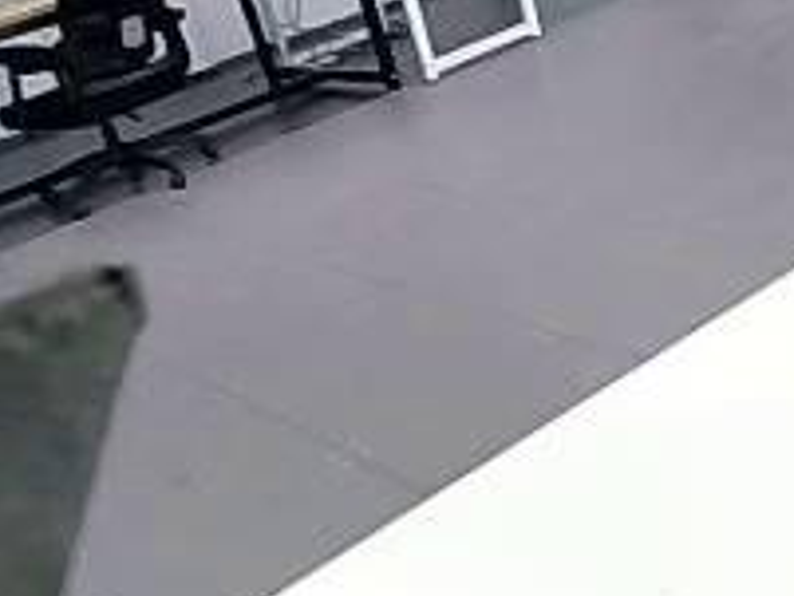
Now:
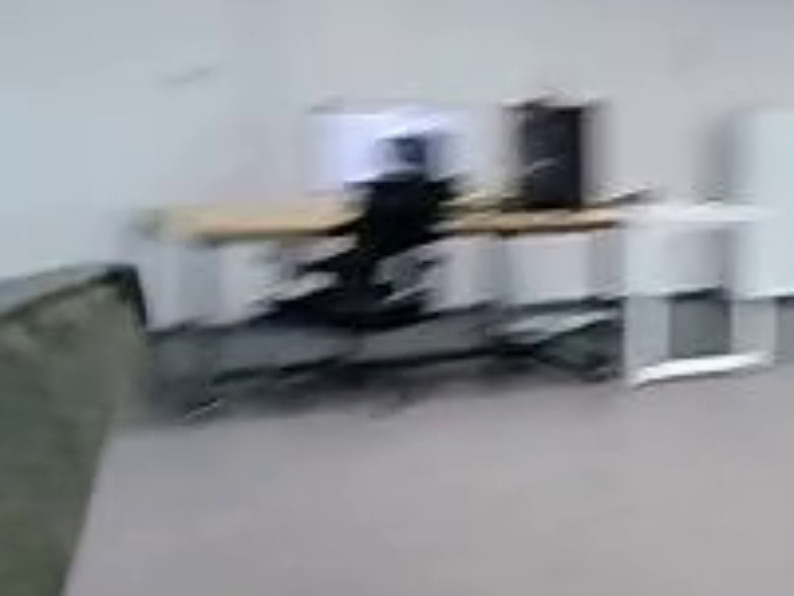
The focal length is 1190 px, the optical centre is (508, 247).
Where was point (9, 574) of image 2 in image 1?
on the gripper
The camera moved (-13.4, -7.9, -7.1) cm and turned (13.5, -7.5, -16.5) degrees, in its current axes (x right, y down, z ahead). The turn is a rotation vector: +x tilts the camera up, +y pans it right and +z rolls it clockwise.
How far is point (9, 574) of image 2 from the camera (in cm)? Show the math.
Match in image 1: it moves with the camera, so can't triangulate
Depth ≈ 6.7 cm
